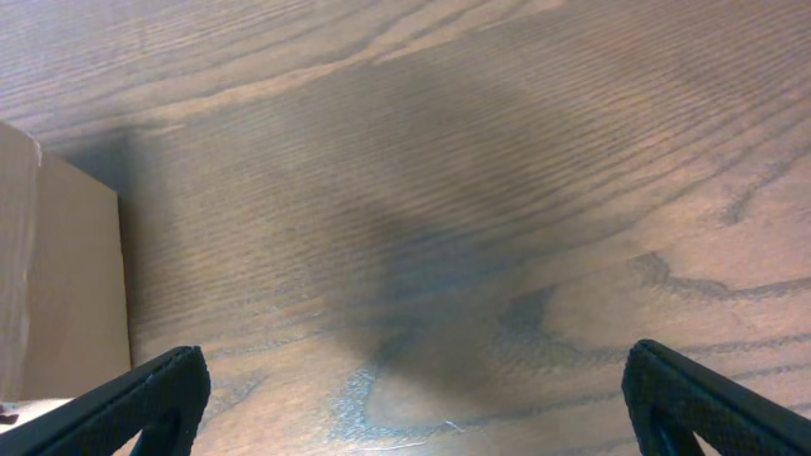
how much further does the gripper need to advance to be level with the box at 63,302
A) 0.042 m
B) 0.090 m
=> B
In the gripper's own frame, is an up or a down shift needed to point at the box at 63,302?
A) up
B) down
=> B
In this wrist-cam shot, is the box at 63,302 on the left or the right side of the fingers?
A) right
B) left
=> B
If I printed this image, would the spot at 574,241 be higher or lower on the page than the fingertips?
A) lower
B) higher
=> B
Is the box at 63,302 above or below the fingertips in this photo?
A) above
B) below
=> A
